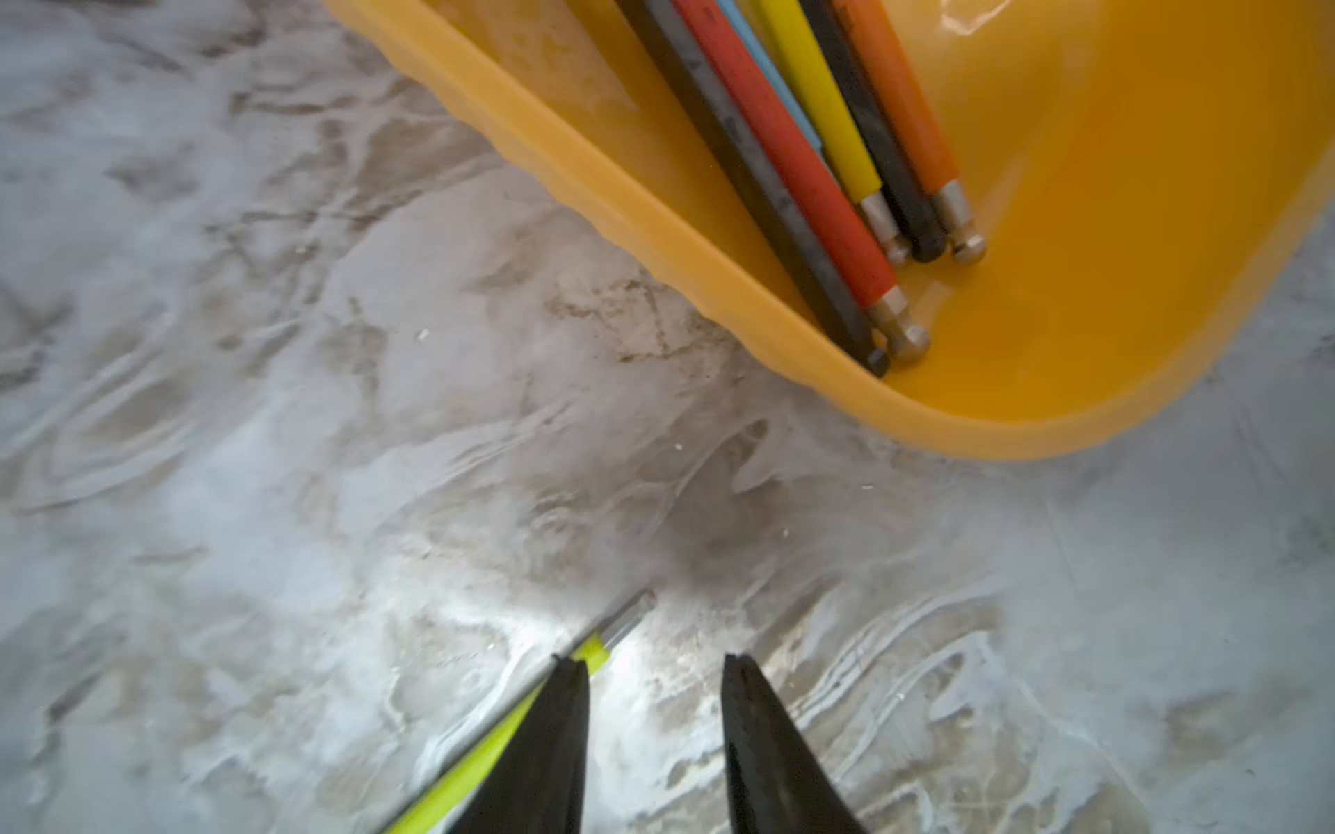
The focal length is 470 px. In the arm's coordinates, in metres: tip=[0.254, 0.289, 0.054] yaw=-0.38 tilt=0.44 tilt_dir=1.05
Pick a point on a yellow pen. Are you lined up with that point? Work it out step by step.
Yellow pen: pixel (804, 67)
Spot straight below the gripper: (651, 597)
Offset right in the image ≈ 0.038 m
Offset up in the image ≈ 0.135 m
Image right, in the arm's axes = (cos(yaw), sin(yaw)) = (cos(-0.38), sin(-0.38)) = (0.929, -0.371)
Image up, in the arm's axes = (-sin(yaw), cos(yaw)) = (0.371, 0.929)
Move = offset right × image right + offset up × image up = 0.038 × (0.929, -0.371) + 0.135 × (0.371, 0.929) = (0.085, 0.111) m
Goal = tip + move = (0.254, 0.289) + (0.085, 0.111) = (0.339, 0.400) m
Distance to move = √(0.085² + 0.111²) = 0.140 m
Lined up (within 0.02 m)? 0.140 ≥ 0.02, so no
